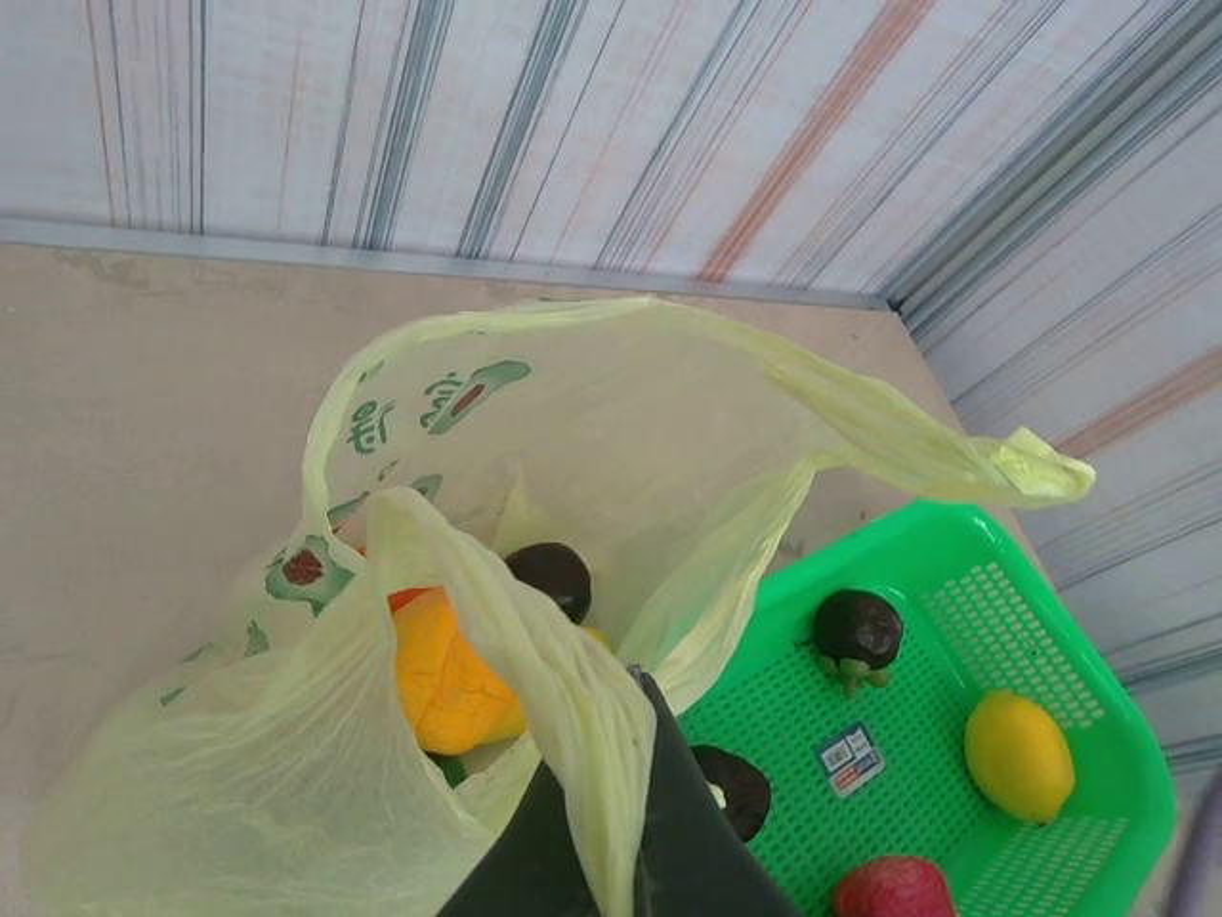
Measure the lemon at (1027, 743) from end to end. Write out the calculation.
True span ≈ 7.6 cm
Opposite edges: (990, 799), (1048, 713)
Span in the image = √((1048 − 990)² + (799 − 713)²) = 104 px
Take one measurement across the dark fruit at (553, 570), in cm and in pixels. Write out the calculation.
True span ≈ 4.8 cm
Opposite edges: (524, 548), (591, 599)
Span in the image = √((591 − 524)² + (599 − 548)²) = 84 px
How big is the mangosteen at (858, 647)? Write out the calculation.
True span ≈ 6.6 cm
Opposite edges: (858, 591), (858, 684)
Span in the image = 684 − 591 = 93 px
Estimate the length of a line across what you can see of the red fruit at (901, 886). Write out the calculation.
True span ≈ 6.2 cm
Opposite edges: (837, 886), (948, 886)
Span in the image = 948 − 837 = 111 px
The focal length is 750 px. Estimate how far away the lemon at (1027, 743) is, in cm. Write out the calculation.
Distance from the camera = focal length × true span / span in the image = 750 × 7.6 / 104 = 54.8 cm
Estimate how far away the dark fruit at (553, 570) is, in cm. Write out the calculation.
Distance from the camera = focal length × true span / span in the image = 750 × 4.8 / 84 = 42.9 cm
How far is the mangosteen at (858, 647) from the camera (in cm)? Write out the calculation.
Distance from the camera = focal length × true span / span in the image = 750 × 6.6 / 93 = 53.2 cm
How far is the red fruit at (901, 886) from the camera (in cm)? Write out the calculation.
Distance from the camera = focal length × true span / span in the image = 750 × 6.2 / 111 = 41.9 cm
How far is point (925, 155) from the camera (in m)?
0.72
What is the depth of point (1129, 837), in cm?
48.5
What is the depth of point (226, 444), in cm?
45.3
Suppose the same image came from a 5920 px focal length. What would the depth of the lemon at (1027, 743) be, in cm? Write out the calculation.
Distance from the camera = focal length × true span / span in the image = 5920 × 7.6 / 104 = 432.6 cm
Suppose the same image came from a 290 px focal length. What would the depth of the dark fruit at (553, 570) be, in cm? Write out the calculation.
Distance from the camera = focal length × true span / span in the image = 290 × 4.8 / 84 = 16.6 cm
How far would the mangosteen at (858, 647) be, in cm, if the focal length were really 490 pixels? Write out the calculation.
Distance from the camera = focal length × true span / span in the image = 490 × 6.6 / 93 = 34.8 cm
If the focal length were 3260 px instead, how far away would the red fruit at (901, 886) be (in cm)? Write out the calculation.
Distance from the camera = focal length × true span / span in the image = 3260 × 6.2 / 111 = 182.1 cm
